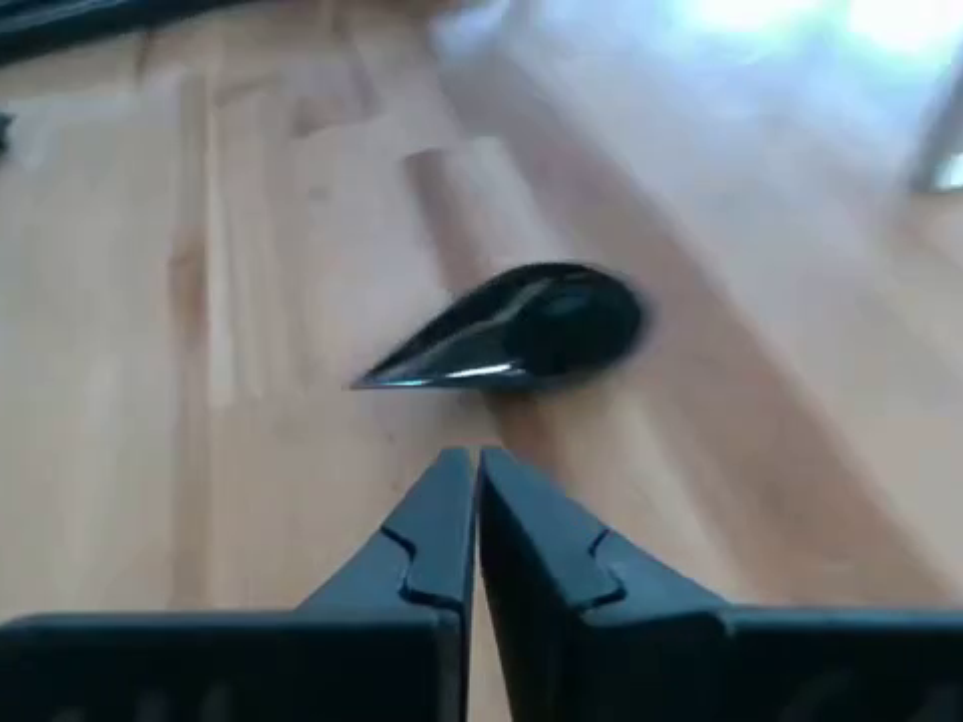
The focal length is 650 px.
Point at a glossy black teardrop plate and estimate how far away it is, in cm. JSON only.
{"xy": [546, 323], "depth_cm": 19.3}
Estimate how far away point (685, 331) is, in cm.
20.7
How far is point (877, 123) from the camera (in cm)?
25.6
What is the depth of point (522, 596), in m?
0.075
